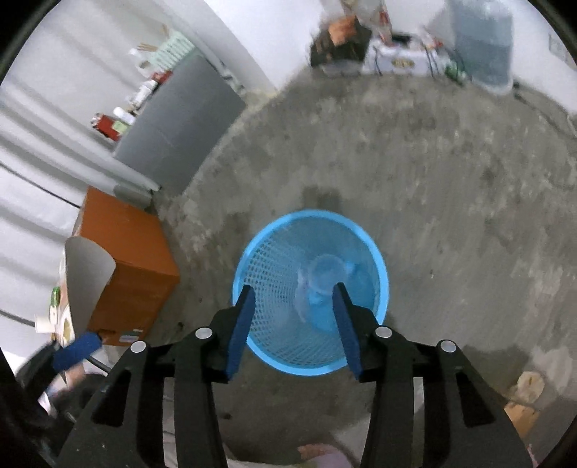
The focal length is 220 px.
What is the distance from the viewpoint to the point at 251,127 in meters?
0.85

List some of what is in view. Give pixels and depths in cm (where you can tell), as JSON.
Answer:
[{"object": "crumpled clear wrapper", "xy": [303, 302]}, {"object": "grey cabinet", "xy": [180, 119], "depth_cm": 74.1}]

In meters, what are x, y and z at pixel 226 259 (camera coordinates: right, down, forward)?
(-0.219, 0.070, 0.686)

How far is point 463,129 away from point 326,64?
23.13 inches

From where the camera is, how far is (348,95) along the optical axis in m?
0.69

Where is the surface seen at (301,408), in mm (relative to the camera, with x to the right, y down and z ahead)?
(16, 443, 449)

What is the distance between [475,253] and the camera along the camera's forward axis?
38.7 cm

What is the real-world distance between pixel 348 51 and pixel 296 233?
693 mm

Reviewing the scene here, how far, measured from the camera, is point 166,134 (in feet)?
2.40

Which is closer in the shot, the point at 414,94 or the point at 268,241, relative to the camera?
the point at 268,241

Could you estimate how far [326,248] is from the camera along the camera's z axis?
461 millimetres

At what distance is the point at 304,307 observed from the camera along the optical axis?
480mm

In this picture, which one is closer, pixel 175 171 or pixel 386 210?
pixel 386 210

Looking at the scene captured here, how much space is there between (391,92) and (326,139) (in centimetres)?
31.5

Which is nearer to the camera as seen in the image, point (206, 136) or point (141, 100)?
point (141, 100)

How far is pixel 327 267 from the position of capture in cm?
49.5

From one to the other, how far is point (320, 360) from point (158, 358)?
0.29 m

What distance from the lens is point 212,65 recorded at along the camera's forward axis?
743mm
